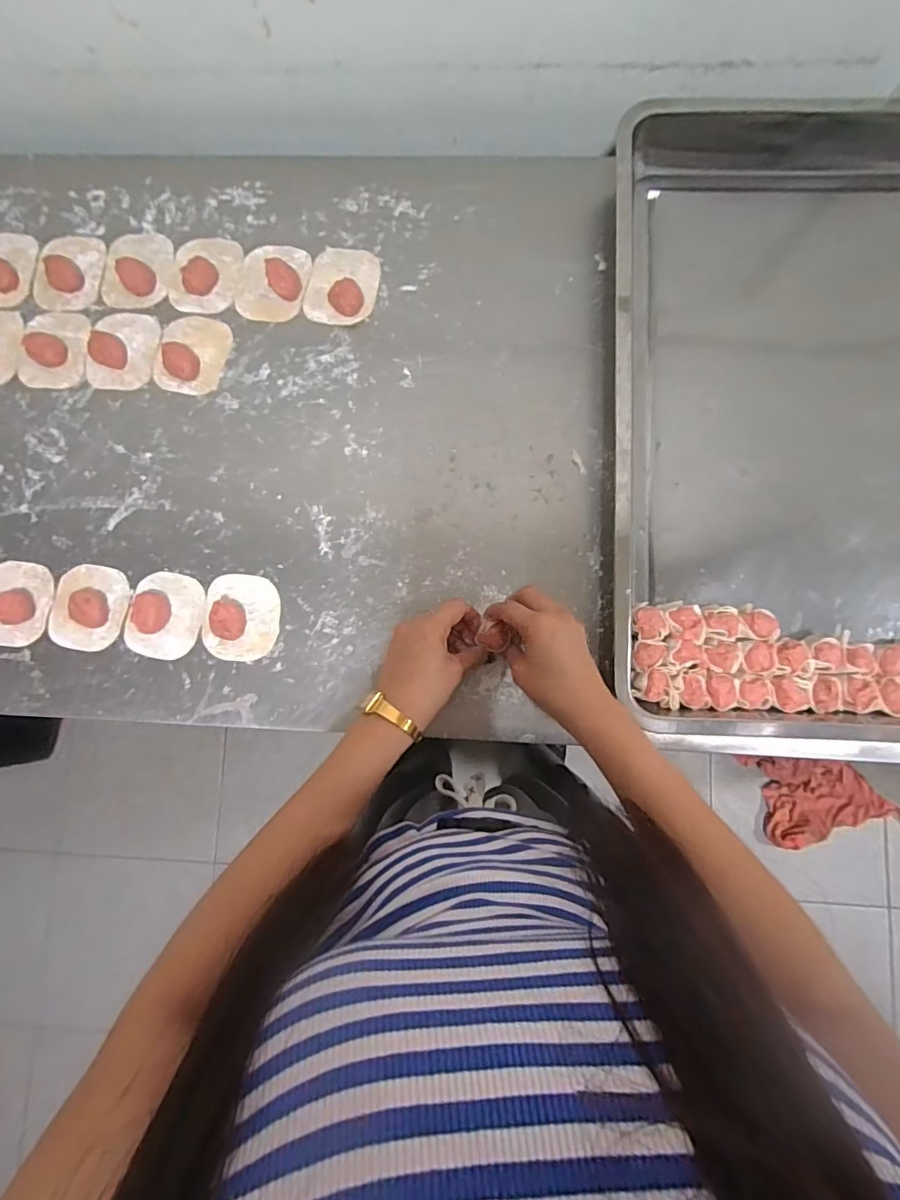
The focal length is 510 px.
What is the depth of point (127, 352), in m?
0.529
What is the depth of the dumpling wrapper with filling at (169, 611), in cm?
50.1
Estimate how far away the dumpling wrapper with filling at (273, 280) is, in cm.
53.6
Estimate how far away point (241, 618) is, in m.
0.481
